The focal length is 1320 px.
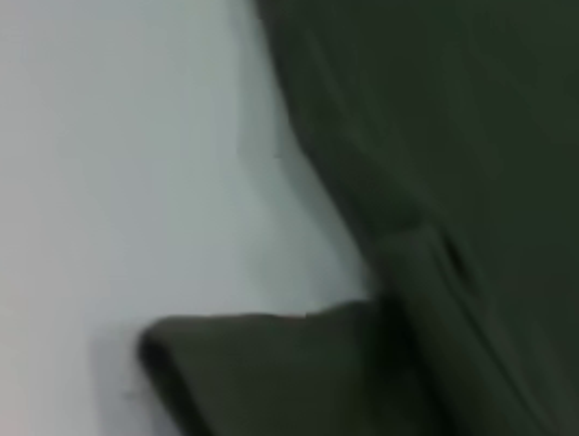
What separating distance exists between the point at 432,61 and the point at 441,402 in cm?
13.4

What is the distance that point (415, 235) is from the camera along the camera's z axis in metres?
0.301

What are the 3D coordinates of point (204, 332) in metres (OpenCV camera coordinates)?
(-0.016, 0.021, 0.252)

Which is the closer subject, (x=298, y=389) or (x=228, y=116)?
(x=298, y=389)

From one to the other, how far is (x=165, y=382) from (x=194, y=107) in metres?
0.087

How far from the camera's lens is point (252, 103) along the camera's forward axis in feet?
1.057

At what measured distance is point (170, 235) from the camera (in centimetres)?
27.3

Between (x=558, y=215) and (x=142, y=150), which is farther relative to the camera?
(x=558, y=215)

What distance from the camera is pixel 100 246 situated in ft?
0.862

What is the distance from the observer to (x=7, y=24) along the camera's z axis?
1.001ft

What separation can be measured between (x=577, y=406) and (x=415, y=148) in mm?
83

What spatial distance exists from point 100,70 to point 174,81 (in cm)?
1.8

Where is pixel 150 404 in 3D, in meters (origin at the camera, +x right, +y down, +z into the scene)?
(-0.024, 0.032, 0.238)

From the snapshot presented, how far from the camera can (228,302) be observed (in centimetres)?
26.5

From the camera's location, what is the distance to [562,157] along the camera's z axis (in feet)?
1.182

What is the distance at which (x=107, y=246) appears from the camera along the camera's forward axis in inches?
10.38

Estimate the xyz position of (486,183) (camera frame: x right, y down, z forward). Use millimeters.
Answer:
(50, -9, 334)

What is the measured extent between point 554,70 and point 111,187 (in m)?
0.175

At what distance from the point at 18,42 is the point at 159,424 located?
4.22 inches

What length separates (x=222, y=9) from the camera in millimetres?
350
